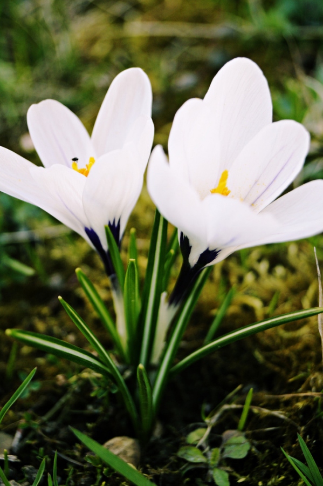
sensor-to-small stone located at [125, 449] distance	0.216 m
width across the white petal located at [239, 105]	0.023 m
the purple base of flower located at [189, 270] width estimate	0.006 m
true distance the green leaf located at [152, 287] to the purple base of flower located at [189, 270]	0.016 m
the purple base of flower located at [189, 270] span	0.022 m
